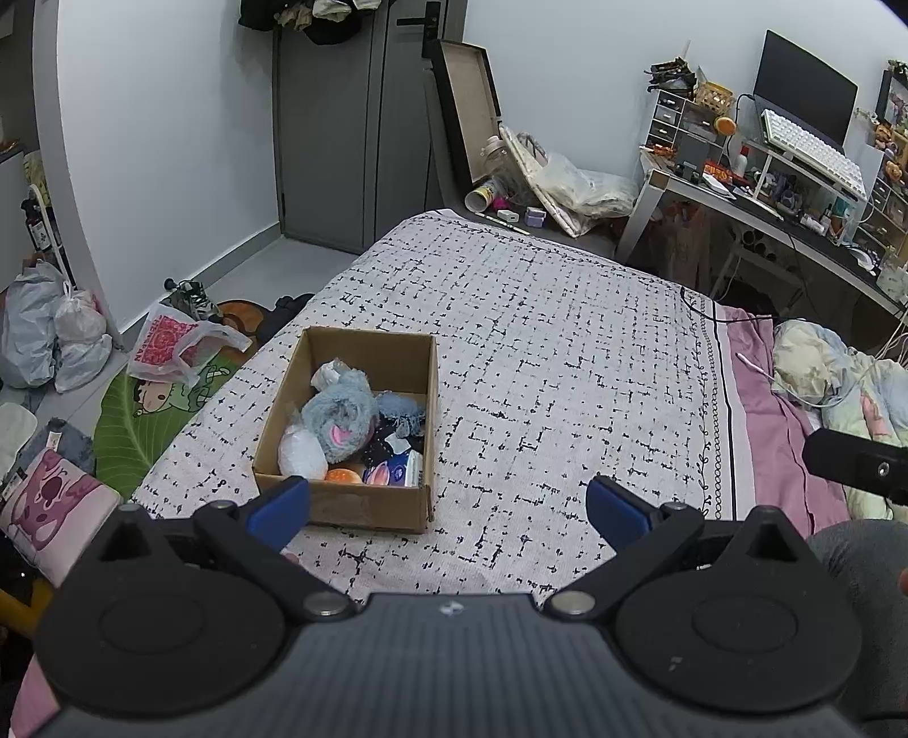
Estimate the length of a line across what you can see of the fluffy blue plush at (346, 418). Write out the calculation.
True size ≈ 7.0 cm
Edges: (326, 388), (364, 445)
Size in the image = sqrt((364 - 326)^2 + (445 - 388)^2) = 69 px
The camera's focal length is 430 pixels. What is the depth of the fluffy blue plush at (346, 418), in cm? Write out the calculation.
Depth = focal length * true size / size in the image = 430 * 7.0 / 69 = 43.6 cm
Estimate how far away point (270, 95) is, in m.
1.262
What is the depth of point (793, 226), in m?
0.698
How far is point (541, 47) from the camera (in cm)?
92.9
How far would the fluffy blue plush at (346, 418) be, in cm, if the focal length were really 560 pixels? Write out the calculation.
Depth = focal length * true size / size in the image = 560 * 7.0 / 69 = 56.8 cm
